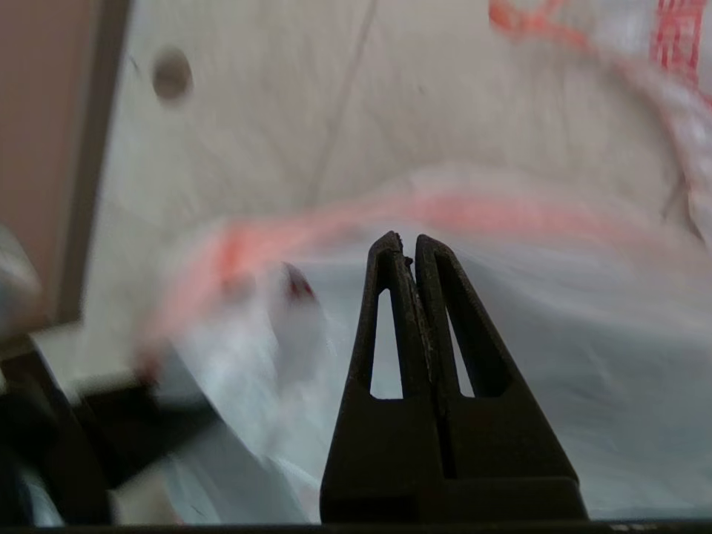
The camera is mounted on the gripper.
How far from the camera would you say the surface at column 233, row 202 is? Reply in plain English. Around 54.6 cm.
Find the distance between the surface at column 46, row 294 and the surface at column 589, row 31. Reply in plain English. About 74.4 cm apart.
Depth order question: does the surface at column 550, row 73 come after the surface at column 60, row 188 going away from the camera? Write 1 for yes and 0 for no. 0
